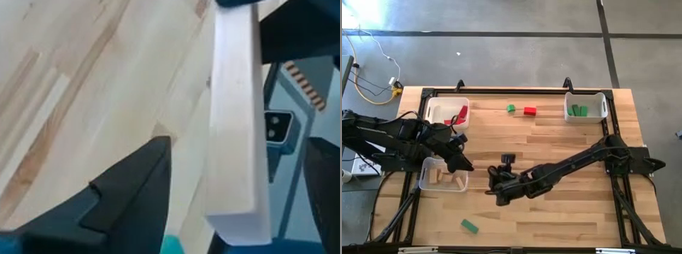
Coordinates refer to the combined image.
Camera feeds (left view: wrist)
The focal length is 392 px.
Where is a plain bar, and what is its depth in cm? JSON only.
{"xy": [232, 114], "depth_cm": 12.4}
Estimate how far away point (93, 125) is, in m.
0.324
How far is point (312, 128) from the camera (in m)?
2.429
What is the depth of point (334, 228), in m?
0.087
